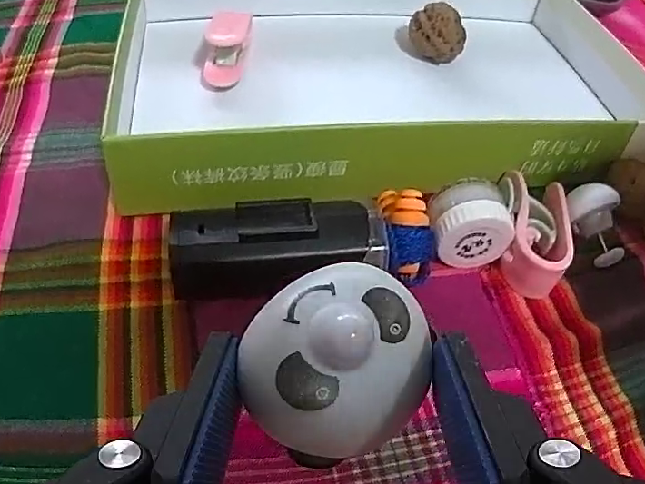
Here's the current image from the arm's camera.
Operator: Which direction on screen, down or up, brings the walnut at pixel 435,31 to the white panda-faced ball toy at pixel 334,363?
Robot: down
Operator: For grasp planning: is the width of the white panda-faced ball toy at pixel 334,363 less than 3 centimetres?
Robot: no
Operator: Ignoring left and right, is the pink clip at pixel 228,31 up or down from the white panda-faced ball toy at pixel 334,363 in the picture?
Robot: up
